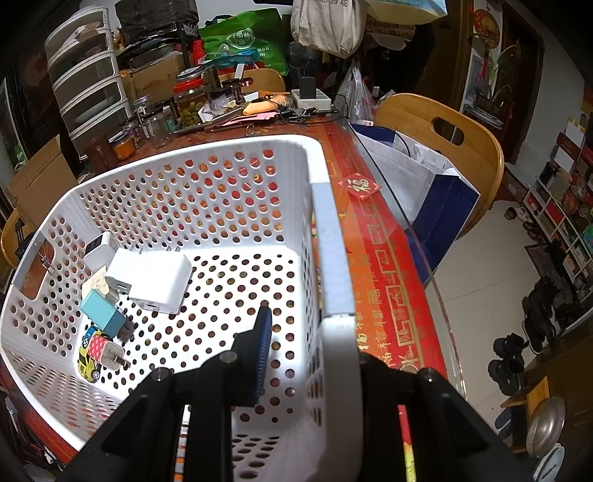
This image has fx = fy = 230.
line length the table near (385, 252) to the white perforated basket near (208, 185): 20.2 centimeters
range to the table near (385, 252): 24.8 centimeters
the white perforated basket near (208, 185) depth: 19.1 centimeters
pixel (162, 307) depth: 19.1 centimeters
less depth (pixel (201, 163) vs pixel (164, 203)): pixel (201, 163)
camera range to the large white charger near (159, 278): 19.5 centimeters
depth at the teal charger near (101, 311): 16.1 centimeters
